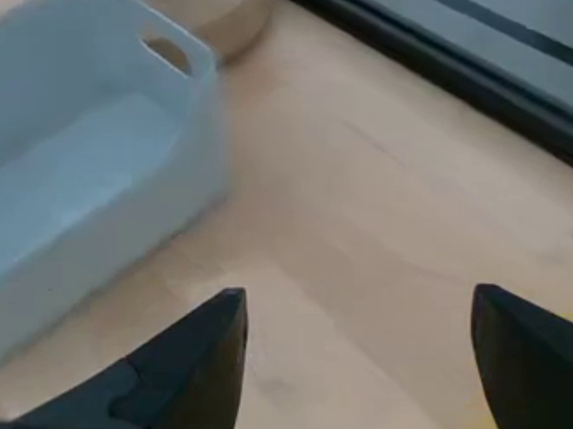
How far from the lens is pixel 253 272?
0.929 ft

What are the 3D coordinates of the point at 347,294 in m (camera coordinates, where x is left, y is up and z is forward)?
(-0.029, -0.039, 0.269)

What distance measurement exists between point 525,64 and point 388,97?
143.2 cm

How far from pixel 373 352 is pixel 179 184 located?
122mm

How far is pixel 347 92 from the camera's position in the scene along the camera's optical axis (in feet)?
1.158

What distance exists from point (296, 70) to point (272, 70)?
0.054ft

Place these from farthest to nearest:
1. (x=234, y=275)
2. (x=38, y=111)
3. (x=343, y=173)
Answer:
(x=38, y=111) > (x=343, y=173) > (x=234, y=275)

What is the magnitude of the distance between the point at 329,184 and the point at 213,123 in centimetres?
7.7

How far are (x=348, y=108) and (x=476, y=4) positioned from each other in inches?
65.32

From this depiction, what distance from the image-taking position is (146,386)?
0.217 ft

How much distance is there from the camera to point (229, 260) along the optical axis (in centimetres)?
28.9

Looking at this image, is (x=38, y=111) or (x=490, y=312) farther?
(x=38, y=111)

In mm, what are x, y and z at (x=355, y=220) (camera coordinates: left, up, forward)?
(-37, -3, 295)

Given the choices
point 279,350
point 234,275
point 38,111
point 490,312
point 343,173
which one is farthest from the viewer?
point 38,111

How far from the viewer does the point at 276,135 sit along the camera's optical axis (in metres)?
0.338

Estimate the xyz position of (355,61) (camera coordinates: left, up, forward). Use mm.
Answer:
(-46, 102, 370)

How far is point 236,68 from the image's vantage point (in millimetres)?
380

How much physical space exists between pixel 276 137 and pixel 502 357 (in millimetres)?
259

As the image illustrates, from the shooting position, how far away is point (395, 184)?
30.6 cm

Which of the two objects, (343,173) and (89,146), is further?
(89,146)

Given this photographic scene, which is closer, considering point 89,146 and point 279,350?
point 279,350

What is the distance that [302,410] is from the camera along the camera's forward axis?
239 millimetres

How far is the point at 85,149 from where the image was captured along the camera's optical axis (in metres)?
0.345
